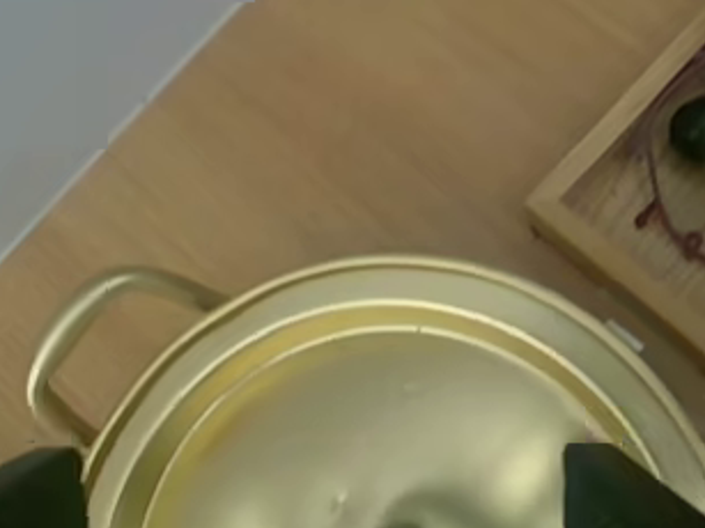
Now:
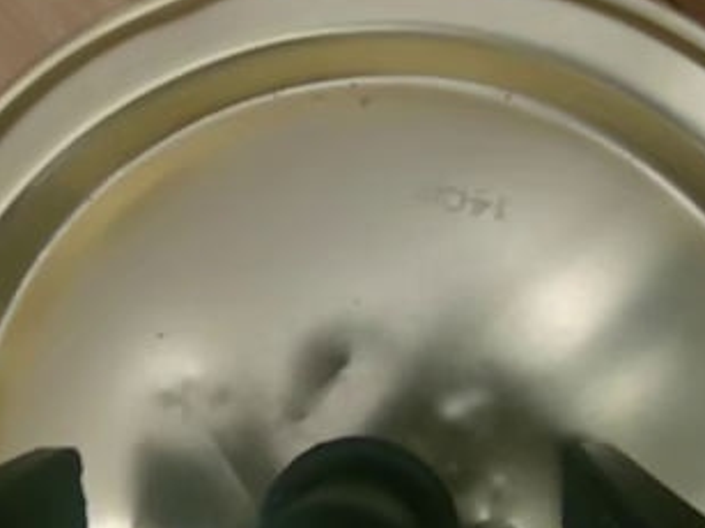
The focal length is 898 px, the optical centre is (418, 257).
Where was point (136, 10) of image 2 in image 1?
[207, 319]
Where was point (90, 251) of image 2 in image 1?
[196, 462]
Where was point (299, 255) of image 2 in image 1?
[314, 442]
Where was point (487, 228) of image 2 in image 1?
[418, 407]
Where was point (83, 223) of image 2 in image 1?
[190, 446]
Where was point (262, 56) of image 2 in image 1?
[279, 332]
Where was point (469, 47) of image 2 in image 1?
[391, 306]
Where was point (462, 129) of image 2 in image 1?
[396, 353]
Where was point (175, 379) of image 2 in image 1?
out of view
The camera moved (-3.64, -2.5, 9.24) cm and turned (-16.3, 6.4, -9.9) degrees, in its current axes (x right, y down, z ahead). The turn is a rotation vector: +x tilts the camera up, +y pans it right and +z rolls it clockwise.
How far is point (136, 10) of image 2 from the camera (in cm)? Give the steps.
Same point in image 1: (207, 319)
Lens distortion: small
Without the rotation = (207, 319) rotated by (16.3, -6.4, 9.9) degrees = (105, 10)
Parallax in x = 105 - 136 = -31 px
Pixels from centre = 105 - 418 = -313 px
Depth = (focal length * move right - pixels from centre * move ahead) / parallax = (898 * (-3.64) - (-313) * 9.24) / (-31) = (-3268.72 - (-2892.12)) / (-31) = -376.6 / (-31) = 12.1 cm
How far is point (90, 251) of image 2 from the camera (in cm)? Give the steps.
Same point in image 1: (196, 462)
Lens distortion: small
Without the rotation = (196, 462) rotated by (16.3, -6.4, 9.9) degrees = (80, 156)
Parallax in y = 156 - 251 = -95 px
Pixels from centre = 156 - 257 = -101 px
Depth = (focal length * move down - pixels from centre * move ahead) / parallax = (898 * (-2.5) - (-101) * 9.24) / (-95) = (-2245 - (-933.24)) / (-95) = -1311.76 / (-95) = 13.8 cm
